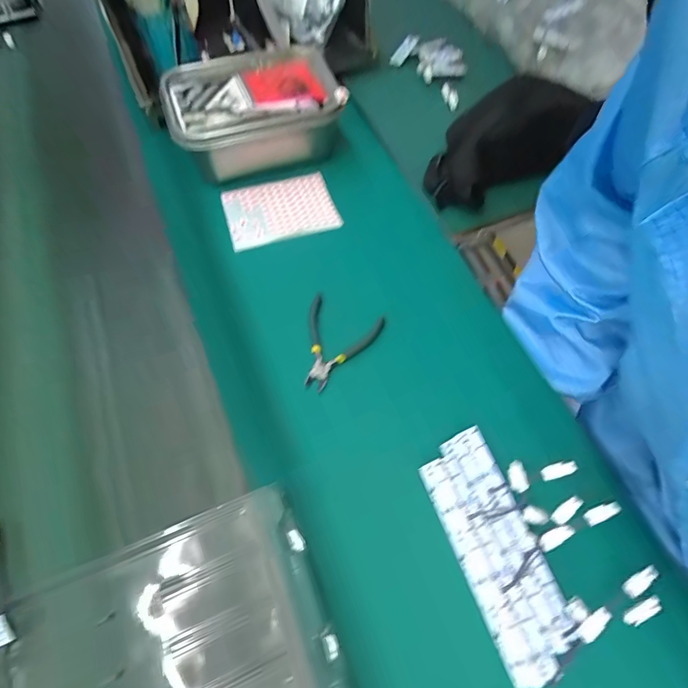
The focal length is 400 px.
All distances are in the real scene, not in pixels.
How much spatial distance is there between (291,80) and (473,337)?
0.651m

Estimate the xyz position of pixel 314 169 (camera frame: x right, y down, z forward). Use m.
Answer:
(-0.047, -0.280, 0.645)

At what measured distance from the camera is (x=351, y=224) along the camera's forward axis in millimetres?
793

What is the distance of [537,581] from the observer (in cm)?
36.6

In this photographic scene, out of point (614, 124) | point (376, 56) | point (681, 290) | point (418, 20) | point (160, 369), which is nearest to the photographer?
point (681, 290)

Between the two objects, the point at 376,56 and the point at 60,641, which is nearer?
the point at 60,641

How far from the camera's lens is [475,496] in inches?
15.79

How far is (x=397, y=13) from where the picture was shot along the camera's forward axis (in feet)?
2.881

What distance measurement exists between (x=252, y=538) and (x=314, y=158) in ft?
1.767

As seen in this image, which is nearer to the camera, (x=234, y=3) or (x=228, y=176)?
(x=228, y=176)

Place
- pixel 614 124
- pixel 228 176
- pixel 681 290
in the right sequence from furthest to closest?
1. pixel 228 176
2. pixel 614 124
3. pixel 681 290

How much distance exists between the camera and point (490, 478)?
40.5 cm

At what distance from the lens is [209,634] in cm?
35.0

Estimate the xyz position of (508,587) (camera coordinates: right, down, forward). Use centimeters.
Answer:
(14.8, 22.0, 36.4)

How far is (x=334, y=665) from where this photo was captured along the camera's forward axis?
33.7 centimetres

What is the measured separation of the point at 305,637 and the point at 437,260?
756 millimetres

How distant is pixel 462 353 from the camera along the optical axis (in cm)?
96.7

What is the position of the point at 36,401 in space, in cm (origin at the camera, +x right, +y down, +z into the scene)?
(-55.8, 10.5, 73.0)

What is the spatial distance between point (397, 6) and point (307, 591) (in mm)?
1090

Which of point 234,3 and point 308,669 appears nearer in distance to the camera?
point 308,669

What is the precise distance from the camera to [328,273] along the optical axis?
0.862 meters

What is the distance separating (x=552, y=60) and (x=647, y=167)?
0.595m

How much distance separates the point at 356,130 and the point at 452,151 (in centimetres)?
16.0
